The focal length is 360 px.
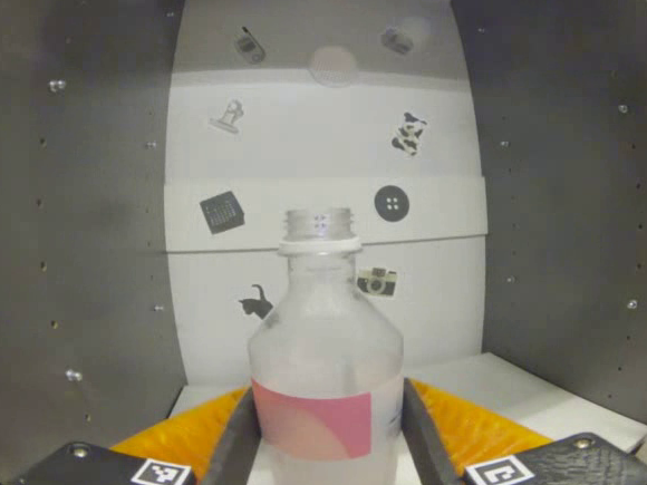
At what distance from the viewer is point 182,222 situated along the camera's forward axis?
359 millimetres

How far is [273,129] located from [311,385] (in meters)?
0.338

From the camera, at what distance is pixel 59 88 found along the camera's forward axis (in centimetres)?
13.0

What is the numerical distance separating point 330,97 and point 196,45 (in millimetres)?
189

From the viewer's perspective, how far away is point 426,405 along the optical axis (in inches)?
4.76

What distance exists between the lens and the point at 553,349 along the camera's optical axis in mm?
294

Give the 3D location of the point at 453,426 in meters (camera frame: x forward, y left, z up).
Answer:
(0.102, -0.044, -0.073)

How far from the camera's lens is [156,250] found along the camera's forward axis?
1.062 ft

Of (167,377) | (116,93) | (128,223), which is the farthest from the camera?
(167,377)

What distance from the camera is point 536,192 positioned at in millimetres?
318

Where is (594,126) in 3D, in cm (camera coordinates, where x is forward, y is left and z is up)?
(22.3, -23.1, 10.5)

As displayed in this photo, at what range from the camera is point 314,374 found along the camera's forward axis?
107 mm

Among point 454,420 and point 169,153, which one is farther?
point 169,153

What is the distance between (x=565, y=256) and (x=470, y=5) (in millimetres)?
392

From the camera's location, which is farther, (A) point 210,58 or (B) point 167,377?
(A) point 210,58

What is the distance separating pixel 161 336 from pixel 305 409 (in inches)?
9.99

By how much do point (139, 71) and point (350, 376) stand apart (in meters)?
0.303

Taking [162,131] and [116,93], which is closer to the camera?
[116,93]

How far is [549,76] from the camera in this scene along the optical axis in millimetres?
262

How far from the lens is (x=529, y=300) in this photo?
33.8 centimetres

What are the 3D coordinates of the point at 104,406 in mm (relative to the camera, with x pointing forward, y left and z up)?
(165, 132, -117)

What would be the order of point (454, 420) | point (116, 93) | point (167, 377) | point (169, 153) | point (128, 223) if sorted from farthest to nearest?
point (169, 153) → point (167, 377) → point (128, 223) → point (116, 93) → point (454, 420)

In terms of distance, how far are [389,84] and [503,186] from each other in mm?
200
